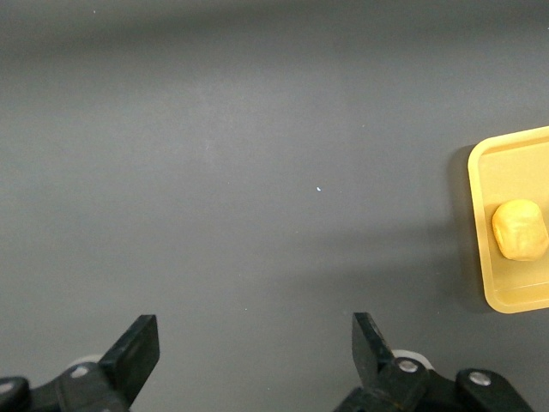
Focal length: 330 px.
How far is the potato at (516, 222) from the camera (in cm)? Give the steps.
Actual size ≈ 8.6 cm
Endpoints: (510, 201), (529, 260)
Size in pixels = √((529 − 510)² + (260 − 201)²) = 62 px
Distance = focal length × actual size / size in pixels = 330 × 8.6 / 62 = 45.8 cm
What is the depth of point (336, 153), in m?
0.497
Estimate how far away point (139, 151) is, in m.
0.508
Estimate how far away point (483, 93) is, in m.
0.479
